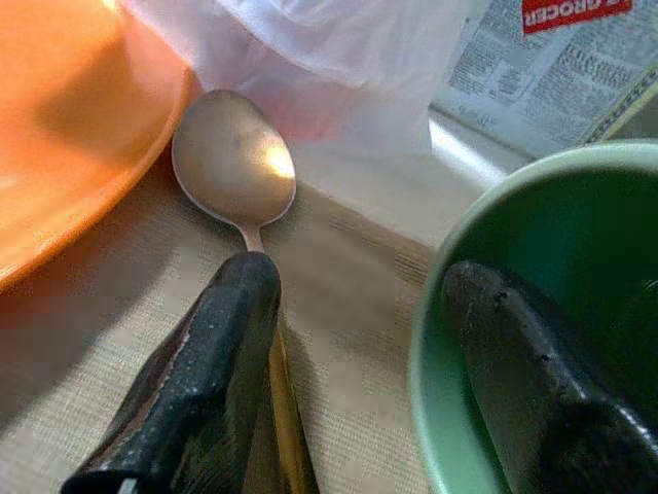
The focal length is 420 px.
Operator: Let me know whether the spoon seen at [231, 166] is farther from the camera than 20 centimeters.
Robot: Nope.
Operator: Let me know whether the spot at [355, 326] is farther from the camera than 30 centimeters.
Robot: Nope.
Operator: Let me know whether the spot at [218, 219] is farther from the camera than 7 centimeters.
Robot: Yep.
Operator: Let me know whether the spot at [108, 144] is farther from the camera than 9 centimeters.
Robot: Yep.
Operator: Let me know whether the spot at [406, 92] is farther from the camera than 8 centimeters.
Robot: Yep.
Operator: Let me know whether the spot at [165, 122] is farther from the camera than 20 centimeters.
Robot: Nope.
